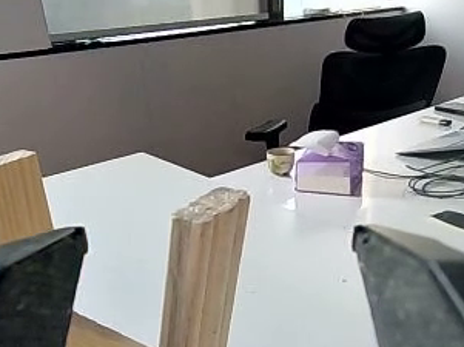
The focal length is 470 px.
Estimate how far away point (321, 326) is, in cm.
46.6
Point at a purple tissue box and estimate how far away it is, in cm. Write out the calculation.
Position in the image: (322, 175)
Endpoints: (296, 168), (363, 168)
Size in pixels = 363 - 296 = 67 px
True size ≈ 10.9 cm
Distance = focal length * true size / size in pixels = 470 * 10.9 / 67 = 76.5 cm
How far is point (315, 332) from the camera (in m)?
0.457
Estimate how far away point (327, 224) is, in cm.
67.6
